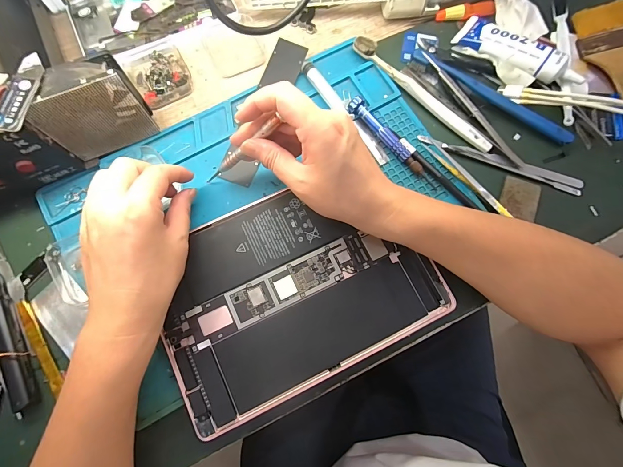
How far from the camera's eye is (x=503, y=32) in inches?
13.28

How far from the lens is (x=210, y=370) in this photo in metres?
0.27

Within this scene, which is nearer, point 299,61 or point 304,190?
point 304,190

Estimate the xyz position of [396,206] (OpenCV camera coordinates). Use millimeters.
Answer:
(66, -21, 243)

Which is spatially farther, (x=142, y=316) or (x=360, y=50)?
(x=360, y=50)

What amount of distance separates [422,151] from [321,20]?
0.663 feet

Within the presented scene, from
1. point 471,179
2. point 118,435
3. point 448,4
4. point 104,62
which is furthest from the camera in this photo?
point 448,4

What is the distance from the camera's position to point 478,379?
1.661ft

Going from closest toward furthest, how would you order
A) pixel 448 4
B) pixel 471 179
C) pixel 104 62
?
pixel 104 62 → pixel 471 179 → pixel 448 4

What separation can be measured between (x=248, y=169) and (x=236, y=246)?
0.08 metres

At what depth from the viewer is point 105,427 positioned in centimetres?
20.9

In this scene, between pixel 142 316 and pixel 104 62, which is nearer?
pixel 142 316

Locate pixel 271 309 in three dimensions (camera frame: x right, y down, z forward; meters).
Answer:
(-0.036, 0.070, 0.285)

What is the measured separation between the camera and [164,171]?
0.25 meters

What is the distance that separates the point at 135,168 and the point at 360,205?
0.599ft

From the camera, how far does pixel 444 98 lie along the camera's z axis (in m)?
0.34

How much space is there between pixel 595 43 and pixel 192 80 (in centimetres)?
45.2

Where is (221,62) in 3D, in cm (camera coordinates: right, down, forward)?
(-10.3, -19.6, 35.6)

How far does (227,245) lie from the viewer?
29.7 centimetres

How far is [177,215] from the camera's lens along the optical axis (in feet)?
0.88

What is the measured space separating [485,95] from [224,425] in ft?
1.34

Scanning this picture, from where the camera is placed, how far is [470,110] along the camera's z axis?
0.33m

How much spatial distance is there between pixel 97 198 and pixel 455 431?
54.6 cm
